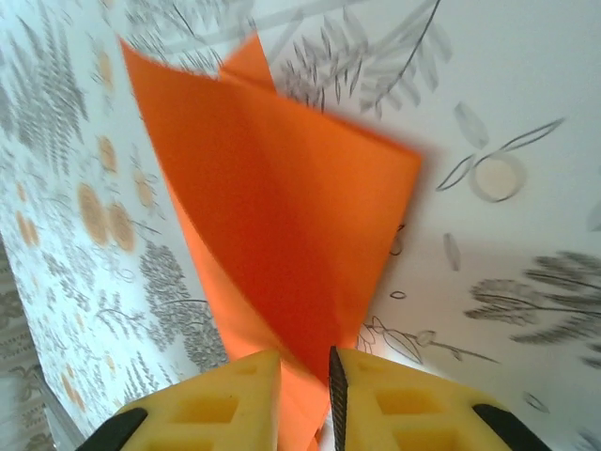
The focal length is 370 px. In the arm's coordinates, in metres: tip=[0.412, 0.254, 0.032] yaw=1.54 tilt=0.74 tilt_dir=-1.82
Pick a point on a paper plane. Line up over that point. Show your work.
Paper plane: at (282, 244)
Spot straight below the gripper: (339, 341)
Offset right in the picture ~ -0.016 m
Offset up in the picture ~ 0.027 m
Picture right, in the arm's axes = (cos(yaw), sin(yaw)) = (cos(1.54), sin(1.54)) = (0.031, 1.000)
Picture up, in the arm's axes = (-sin(yaw), cos(yaw)) = (-1.000, 0.031)
Move = offset right * picture right + offset up * picture up = -0.016 * (0.031, 1.000) + 0.027 * (-1.000, 0.031) = (-0.027, -0.015) m
Target = tip + move = (0.412, 0.254) + (-0.027, -0.015) = (0.385, 0.239) m
Length of the move = sqrt((-0.027)**2 + (-0.015)**2) = 0.031 m
Lined up already (within 0.02 m)? 0.031 >= 0.02, so no
